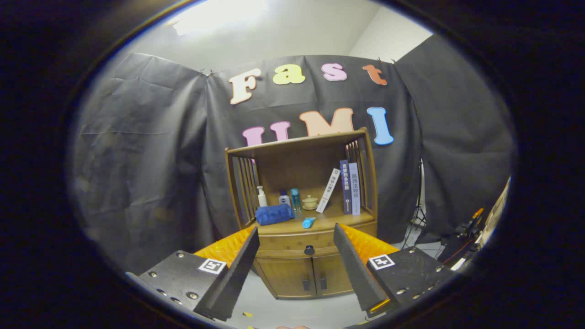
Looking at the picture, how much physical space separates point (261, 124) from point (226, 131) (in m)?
0.24

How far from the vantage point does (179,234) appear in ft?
1.86

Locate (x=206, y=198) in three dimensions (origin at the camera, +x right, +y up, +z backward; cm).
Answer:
(-55.7, -20.4, -80.7)

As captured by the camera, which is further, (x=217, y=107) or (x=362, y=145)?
(x=217, y=107)

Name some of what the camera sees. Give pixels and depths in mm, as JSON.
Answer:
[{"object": "wooden cabinet", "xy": [302, 228], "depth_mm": 554}, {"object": "white bottle", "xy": [262, 197], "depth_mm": 788}, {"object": "blue rolled cloth", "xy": [273, 214], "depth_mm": 640}, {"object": "lidded cup", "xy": [310, 202], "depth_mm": 764}]

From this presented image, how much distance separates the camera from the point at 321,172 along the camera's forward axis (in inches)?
33.49

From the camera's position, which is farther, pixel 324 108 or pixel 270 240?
pixel 324 108

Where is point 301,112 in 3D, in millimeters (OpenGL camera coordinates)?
(38, 415, -864)

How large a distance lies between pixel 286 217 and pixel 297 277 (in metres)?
0.34

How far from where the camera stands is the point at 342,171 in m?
0.61

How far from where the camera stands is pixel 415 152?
33.42 inches

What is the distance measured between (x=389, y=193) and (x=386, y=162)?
0.24m

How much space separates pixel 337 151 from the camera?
842 millimetres

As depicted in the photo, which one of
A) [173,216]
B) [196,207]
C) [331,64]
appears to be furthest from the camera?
[331,64]

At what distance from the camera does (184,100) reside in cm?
67.2

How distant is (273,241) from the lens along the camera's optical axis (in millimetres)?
518

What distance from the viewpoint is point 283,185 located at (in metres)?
0.87

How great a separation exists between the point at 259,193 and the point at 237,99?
2.418ft
